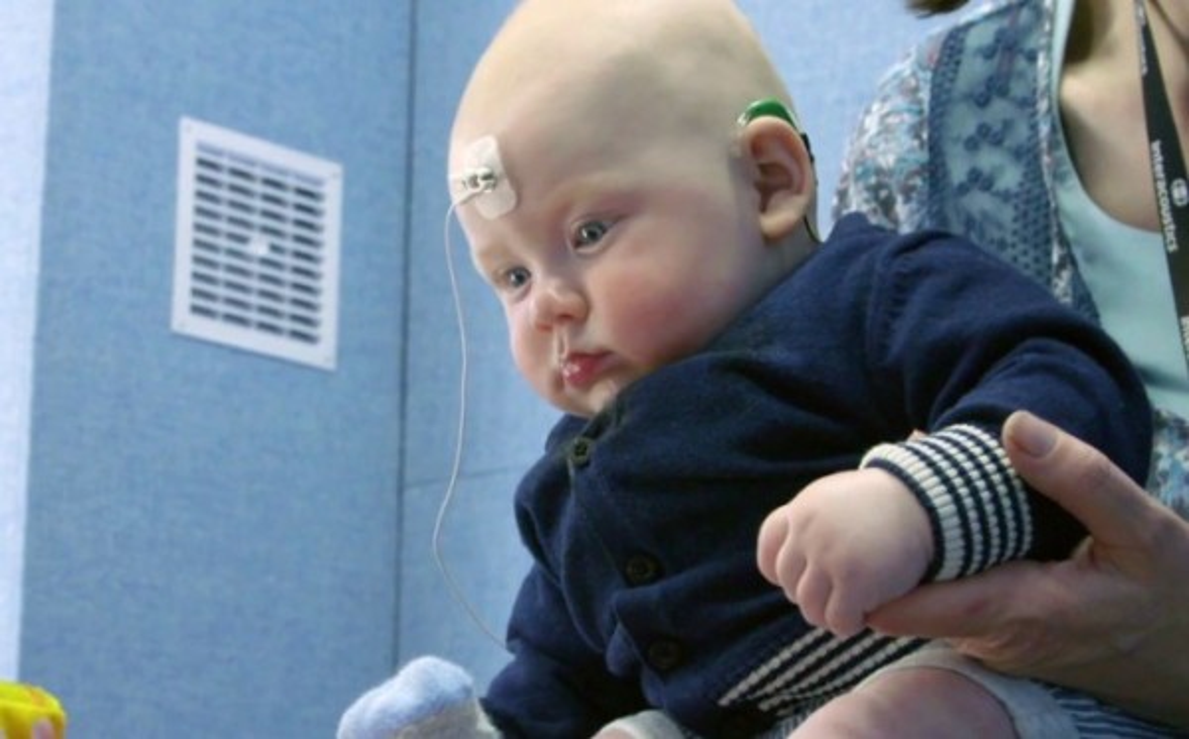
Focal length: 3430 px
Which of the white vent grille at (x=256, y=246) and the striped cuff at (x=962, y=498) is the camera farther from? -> The white vent grille.
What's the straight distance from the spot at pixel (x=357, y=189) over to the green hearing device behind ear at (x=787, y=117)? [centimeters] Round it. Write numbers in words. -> One hundred forty-six centimetres.
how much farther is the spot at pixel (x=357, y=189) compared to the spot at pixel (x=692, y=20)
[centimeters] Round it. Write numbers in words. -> One hundred forty-two centimetres.
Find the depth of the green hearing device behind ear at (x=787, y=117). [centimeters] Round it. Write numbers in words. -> One hundred fifty centimetres.
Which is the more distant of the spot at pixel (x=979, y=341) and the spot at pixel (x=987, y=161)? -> The spot at pixel (x=987, y=161).
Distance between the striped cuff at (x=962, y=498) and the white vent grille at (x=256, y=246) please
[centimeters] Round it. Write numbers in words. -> One hundred sixty-two centimetres.
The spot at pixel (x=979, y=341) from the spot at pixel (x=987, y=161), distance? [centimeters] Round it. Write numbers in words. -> Thirty-five centimetres.
